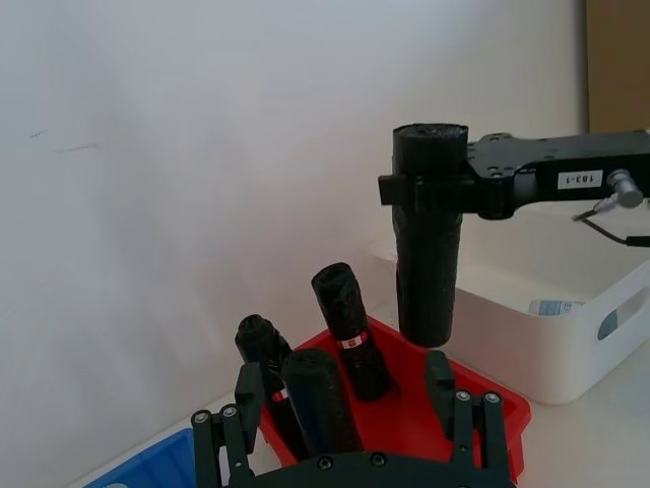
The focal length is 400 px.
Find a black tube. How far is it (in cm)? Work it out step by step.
Location: (312, 378)
Edges: (296, 411), (346, 395)
Apparent span = √((346 - 296)² + (411 - 395)²) = 52 px
Real span ≈ 3.7 cm
Distance from the camera = focal length · real span / apparent span = 400 · 3.7 / 52 = 28.5 cm
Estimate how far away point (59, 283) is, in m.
0.423
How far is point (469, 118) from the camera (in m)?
0.673
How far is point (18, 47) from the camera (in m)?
0.380
